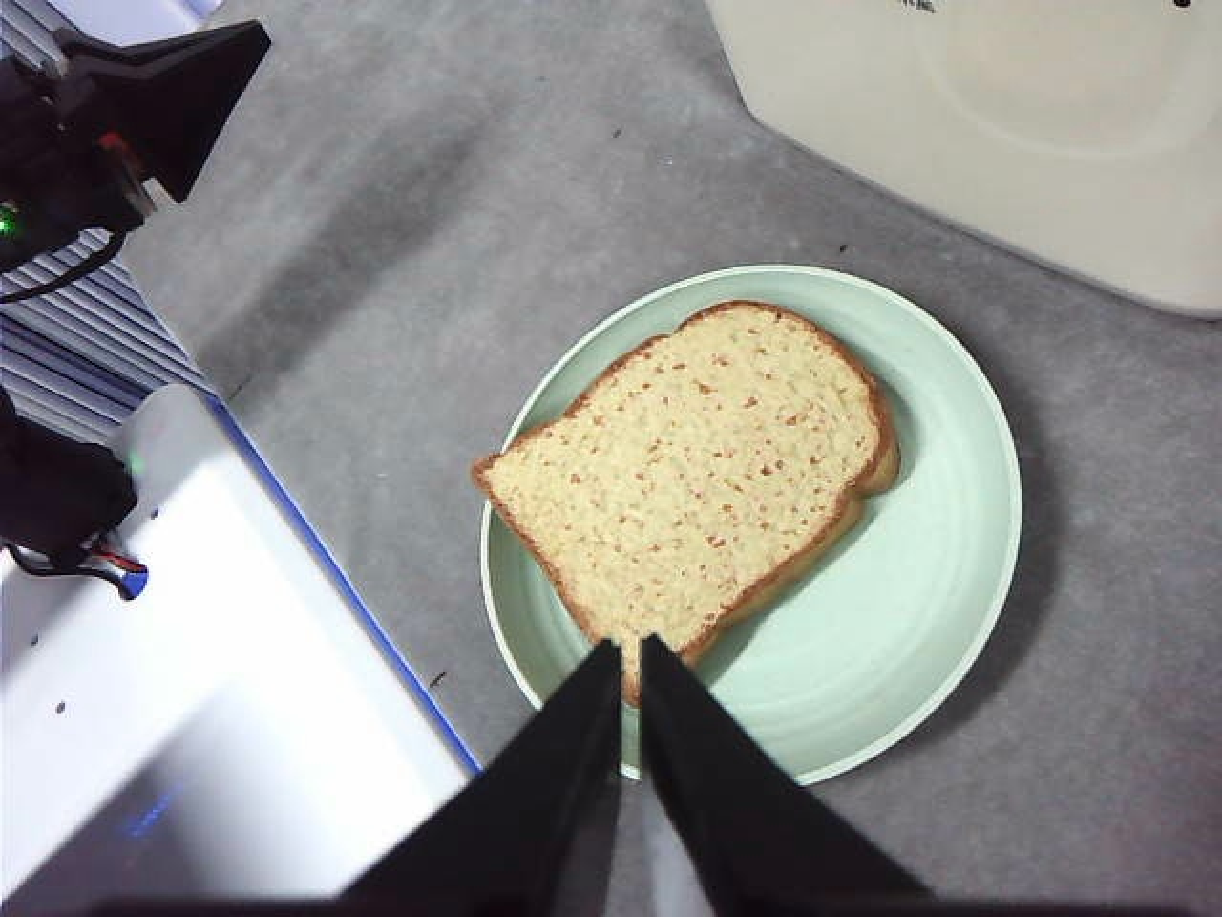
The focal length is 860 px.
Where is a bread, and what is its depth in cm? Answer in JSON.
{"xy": [728, 447], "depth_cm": 31.6}
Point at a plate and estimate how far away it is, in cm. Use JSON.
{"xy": [829, 677], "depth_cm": 29.7}
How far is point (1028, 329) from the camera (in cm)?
32.0
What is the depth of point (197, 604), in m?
0.43
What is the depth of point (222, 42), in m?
0.37
